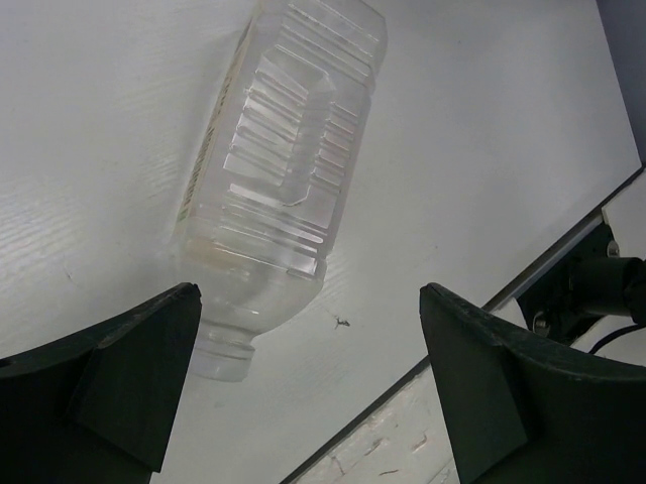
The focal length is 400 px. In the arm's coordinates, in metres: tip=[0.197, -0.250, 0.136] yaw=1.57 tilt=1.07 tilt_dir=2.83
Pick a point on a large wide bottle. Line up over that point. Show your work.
Large wide bottle: pixel (258, 219)
Spot straight below the gripper: (262, 290)
Offset right in the image ~ -0.003 m
Offset up in the image ~ 0.035 m
Image right, in the arm's axes = (cos(yaw), sin(yaw)) = (cos(1.57), sin(1.57)) = (0.001, 1.000)
Image up, in the arm's axes = (-sin(yaw), cos(yaw)) = (-1.000, 0.001)
Move = offset right * image right + offset up * image up = -0.003 * (0.001, 1.000) + 0.035 * (-1.000, 0.001) = (-0.035, -0.003) m
Goal = tip + move = (0.197, -0.250) + (-0.035, -0.003) = (0.162, -0.253) m
Distance to move = sqrt((-0.035)**2 + (-0.003)**2) = 0.035 m
Already lined up (within 0.02 m)? 0.035 >= 0.02, so no
